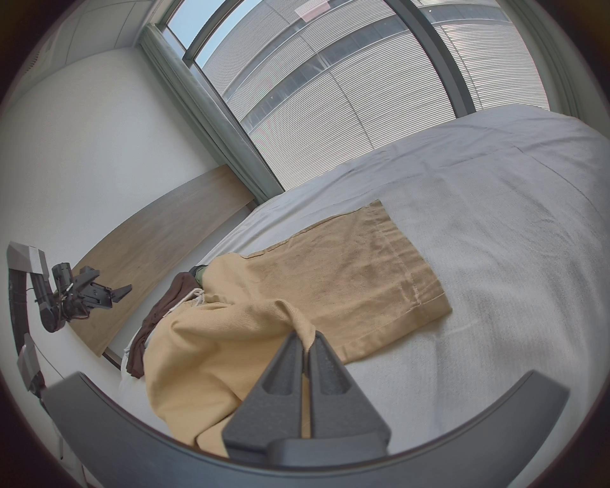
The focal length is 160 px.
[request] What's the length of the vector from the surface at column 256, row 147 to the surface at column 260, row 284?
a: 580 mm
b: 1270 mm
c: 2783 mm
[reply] b
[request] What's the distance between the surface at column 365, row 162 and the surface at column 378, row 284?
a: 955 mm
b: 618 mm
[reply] b
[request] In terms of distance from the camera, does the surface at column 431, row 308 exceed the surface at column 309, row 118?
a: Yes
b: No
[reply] b
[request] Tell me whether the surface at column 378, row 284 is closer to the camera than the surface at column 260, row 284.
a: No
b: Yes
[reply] b
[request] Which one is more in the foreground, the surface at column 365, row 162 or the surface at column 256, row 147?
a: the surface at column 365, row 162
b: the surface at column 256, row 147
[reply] a
